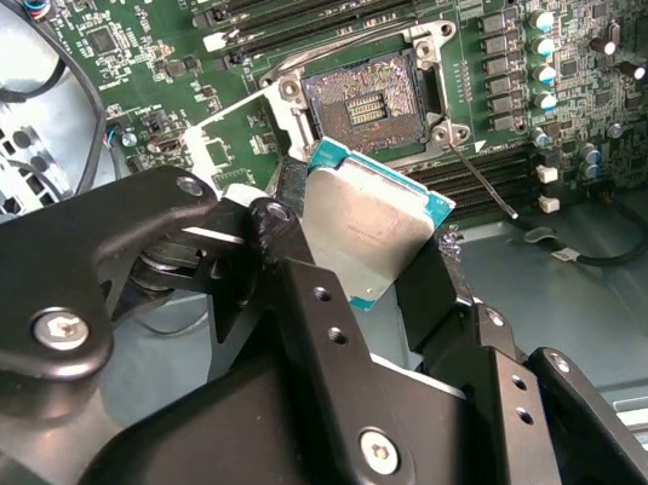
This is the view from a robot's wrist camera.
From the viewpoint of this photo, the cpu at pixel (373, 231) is 14 centimeters away.
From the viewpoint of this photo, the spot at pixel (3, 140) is 27 centimeters away.
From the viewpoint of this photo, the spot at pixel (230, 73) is 25 centimeters away.
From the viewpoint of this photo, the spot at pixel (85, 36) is 24 centimeters away.
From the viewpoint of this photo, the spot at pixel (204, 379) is 26 centimeters away.
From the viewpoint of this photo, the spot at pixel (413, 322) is 13 centimeters away.
